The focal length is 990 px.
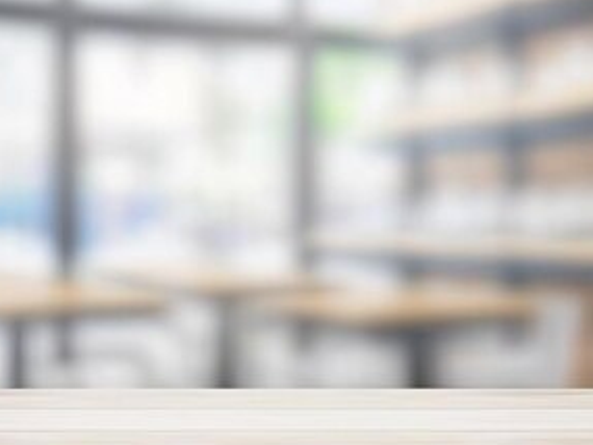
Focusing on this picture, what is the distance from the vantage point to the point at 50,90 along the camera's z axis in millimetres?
5898

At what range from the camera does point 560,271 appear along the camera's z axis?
5.27 metres

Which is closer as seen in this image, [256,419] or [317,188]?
[256,419]

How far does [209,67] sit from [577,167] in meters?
2.48

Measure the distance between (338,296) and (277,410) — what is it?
271 centimetres

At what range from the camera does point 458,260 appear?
5.85 meters

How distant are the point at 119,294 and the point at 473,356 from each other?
140 cm

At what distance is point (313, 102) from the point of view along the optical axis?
6804mm

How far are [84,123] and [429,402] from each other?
5124 millimetres

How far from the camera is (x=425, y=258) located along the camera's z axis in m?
6.15

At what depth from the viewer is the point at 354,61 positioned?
678 centimetres

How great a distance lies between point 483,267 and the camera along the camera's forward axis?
5.67 meters

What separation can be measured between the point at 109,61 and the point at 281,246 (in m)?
1.75

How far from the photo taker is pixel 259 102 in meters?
6.71

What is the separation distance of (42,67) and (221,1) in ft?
4.19

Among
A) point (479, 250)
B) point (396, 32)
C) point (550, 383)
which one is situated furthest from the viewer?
point (396, 32)

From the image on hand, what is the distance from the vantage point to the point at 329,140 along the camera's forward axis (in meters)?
6.93

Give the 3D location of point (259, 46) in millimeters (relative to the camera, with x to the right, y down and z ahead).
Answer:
(-250, -1164, 6549)

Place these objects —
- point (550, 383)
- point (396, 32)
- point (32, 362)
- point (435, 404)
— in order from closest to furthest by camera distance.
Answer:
point (435, 404)
point (550, 383)
point (32, 362)
point (396, 32)

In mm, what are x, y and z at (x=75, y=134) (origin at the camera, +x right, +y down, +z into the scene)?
(-1345, -538, 5980)

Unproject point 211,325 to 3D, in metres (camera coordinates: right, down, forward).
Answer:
(-0.42, 0.50, 4.79)

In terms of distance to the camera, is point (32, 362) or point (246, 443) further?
point (32, 362)

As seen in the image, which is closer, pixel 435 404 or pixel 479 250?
pixel 435 404
